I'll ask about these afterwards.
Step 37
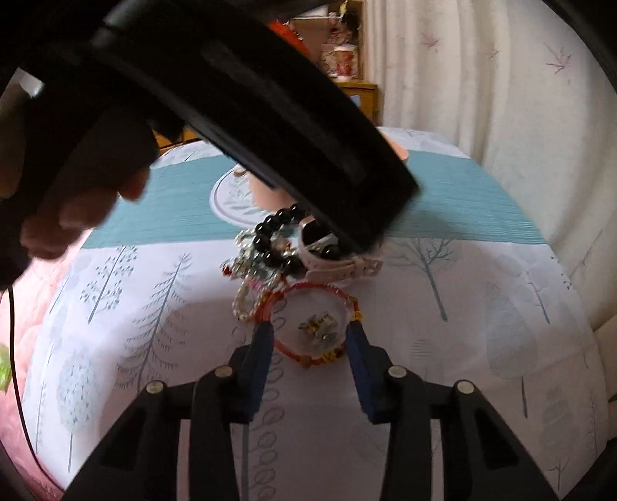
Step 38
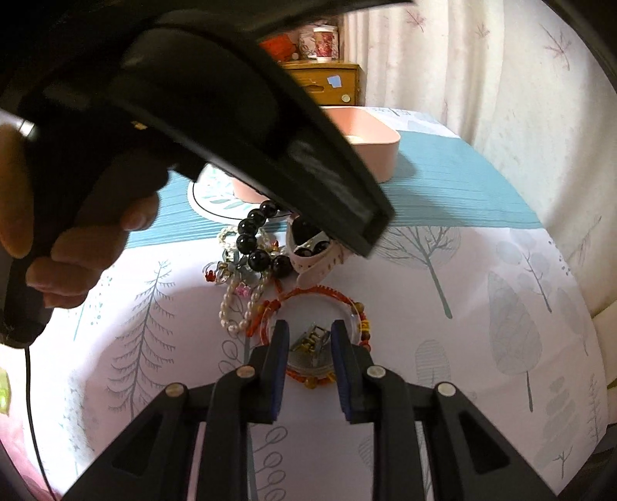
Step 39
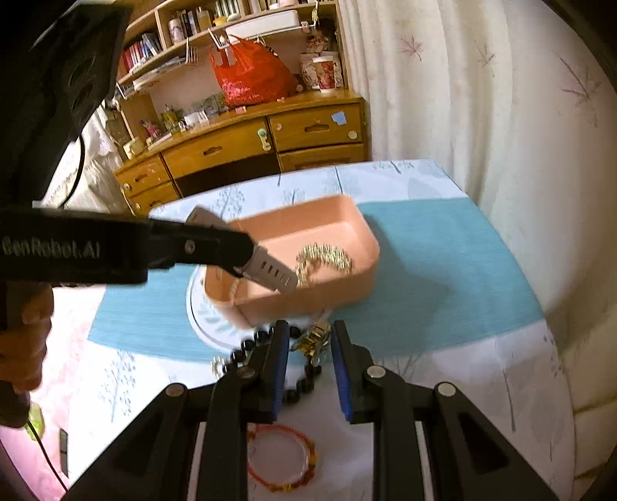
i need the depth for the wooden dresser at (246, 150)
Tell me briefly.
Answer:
I'd estimate 809 mm.
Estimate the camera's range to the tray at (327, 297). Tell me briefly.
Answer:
The camera is 216 mm from the tray at (327, 297).
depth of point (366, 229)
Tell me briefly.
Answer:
Roughly 242 mm from the viewpoint.
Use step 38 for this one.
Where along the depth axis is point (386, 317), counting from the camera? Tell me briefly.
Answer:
About 138 mm from the camera.
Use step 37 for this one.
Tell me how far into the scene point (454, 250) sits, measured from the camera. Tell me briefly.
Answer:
About 186 mm.
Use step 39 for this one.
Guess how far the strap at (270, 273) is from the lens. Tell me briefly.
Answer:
145 mm.
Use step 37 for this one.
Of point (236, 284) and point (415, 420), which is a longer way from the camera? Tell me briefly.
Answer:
Point (236, 284) sits farther back.
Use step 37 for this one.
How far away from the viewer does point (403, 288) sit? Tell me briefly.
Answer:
Close to 163 mm.
